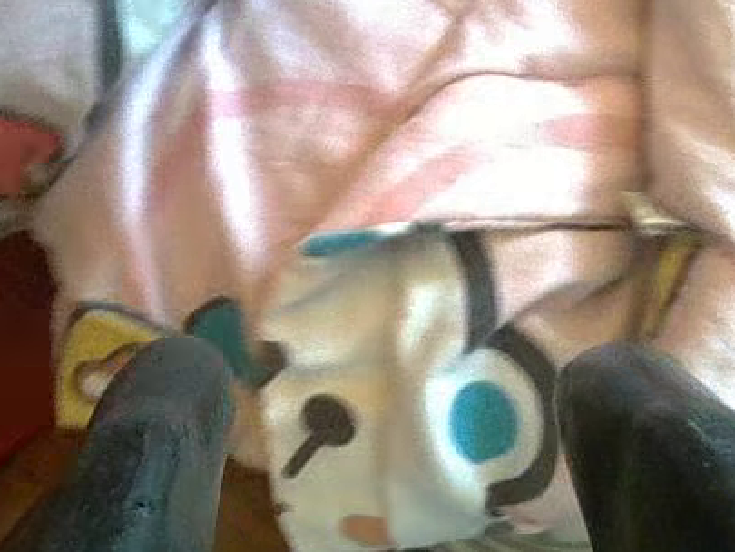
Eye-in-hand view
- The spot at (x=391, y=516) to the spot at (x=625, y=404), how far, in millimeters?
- Straight line: 184mm.
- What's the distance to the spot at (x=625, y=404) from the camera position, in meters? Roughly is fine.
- It's roughly 0.08m from the lens.
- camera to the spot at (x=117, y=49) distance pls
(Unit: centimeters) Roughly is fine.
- The spot at (x=117, y=49) sits about 25cm away.
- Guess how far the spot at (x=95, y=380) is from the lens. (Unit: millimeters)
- Roughly 286mm.
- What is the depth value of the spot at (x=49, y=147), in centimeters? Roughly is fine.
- Around 26cm.
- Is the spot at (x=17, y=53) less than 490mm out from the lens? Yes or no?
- yes
